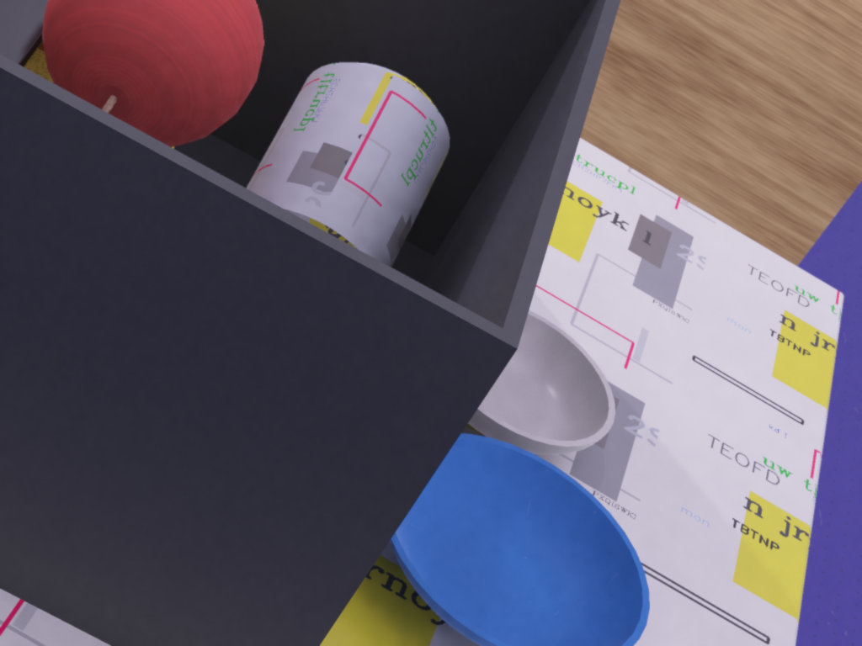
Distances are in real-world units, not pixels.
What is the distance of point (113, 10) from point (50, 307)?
0.130m

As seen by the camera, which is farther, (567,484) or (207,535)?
(567,484)

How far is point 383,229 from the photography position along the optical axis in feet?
2.285

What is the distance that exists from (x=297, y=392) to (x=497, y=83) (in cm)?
29.7

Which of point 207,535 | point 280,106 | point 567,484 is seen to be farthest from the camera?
point 280,106

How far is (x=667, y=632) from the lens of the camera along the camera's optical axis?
0.738 m

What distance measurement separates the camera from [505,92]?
80.4 cm

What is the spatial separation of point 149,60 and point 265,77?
0.197m

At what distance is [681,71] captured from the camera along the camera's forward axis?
117.7 centimetres

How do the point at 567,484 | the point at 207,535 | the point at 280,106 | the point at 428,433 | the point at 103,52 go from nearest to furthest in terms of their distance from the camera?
1. the point at 428,433
2. the point at 207,535
3. the point at 103,52
4. the point at 567,484
5. the point at 280,106

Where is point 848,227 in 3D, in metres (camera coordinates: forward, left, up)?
(2.668, -0.578, 0.132)

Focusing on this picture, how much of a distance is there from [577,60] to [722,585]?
0.738ft

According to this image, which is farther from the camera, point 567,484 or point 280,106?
point 280,106

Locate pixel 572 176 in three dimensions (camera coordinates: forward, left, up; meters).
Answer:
(0.973, -0.071, 0.074)

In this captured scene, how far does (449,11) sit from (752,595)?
26.8cm

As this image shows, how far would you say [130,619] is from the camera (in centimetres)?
59.7

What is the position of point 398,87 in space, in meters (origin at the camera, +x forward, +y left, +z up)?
(0.716, 0.012, 0.088)

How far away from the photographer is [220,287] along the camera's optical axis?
52.5 centimetres

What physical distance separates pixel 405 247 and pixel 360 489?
0.306m

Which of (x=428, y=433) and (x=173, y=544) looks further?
(x=173, y=544)

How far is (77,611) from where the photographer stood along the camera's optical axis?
0.600 metres

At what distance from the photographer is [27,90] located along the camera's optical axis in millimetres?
505

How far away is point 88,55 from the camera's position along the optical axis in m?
0.632
